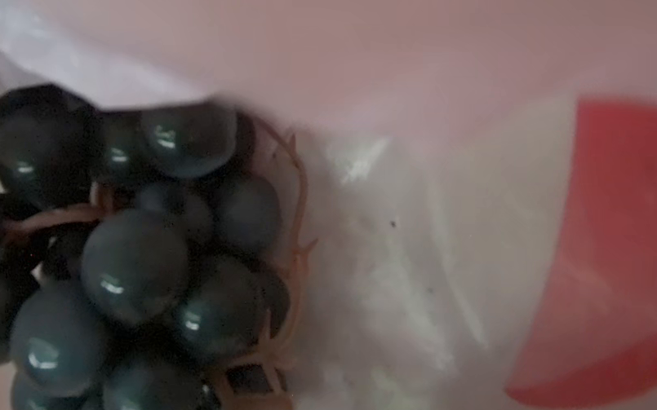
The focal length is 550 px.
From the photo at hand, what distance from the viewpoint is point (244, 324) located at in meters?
0.101

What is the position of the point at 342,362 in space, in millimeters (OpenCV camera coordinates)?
(2, 32, 125)

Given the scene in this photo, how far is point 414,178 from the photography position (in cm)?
11.8

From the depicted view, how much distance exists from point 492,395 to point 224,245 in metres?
0.058

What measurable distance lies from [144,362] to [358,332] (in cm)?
4.7

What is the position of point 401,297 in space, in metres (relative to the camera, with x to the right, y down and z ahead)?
(0.014, 0.018, 0.119)

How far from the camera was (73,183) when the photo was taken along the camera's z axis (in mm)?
100

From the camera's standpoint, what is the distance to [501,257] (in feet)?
0.362

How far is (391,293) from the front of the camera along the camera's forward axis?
0.120m

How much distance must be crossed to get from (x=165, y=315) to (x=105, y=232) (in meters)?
0.018

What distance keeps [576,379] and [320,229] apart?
0.056 meters

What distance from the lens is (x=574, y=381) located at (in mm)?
105

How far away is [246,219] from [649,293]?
0.072 m

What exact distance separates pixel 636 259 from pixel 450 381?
0.131 feet

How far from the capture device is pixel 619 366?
10.2 cm

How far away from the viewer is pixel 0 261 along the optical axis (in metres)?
0.101

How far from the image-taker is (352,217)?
124mm

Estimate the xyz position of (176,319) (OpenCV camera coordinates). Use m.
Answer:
(-0.028, 0.019, 0.098)
